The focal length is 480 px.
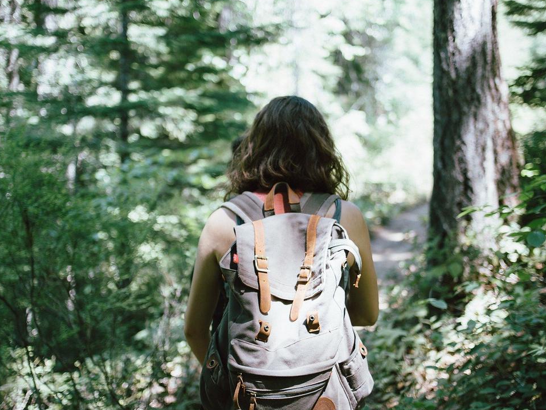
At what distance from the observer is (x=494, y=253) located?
369 cm

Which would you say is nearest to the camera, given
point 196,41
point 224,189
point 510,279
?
point 224,189

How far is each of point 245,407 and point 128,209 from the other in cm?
336

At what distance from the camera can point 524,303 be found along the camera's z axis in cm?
302

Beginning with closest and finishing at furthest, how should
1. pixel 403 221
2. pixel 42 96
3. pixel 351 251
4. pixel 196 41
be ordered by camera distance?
1. pixel 351 251
2. pixel 42 96
3. pixel 196 41
4. pixel 403 221

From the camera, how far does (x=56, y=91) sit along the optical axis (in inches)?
289

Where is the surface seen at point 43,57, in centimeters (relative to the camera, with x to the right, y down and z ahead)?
(-342, -220, 721)

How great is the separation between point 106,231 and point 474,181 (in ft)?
10.7

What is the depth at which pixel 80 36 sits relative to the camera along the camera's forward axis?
768 centimetres

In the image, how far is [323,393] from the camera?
1.49 meters

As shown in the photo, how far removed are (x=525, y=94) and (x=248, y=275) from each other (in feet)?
14.1

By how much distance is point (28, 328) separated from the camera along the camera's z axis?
161 inches

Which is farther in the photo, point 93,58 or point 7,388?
point 93,58

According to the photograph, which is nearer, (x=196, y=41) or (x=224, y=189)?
(x=224, y=189)

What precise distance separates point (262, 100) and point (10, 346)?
901 centimetres

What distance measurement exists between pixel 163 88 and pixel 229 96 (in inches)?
45.7

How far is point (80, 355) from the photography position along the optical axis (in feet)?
12.0

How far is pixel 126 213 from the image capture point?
176 inches

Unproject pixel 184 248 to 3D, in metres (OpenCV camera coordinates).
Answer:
(-0.95, 0.47, 5.16)

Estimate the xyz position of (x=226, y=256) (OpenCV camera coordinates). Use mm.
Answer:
(-153, 170, 1586)

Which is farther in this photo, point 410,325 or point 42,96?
point 42,96

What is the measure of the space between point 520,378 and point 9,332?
346cm

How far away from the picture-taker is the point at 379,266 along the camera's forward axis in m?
8.28
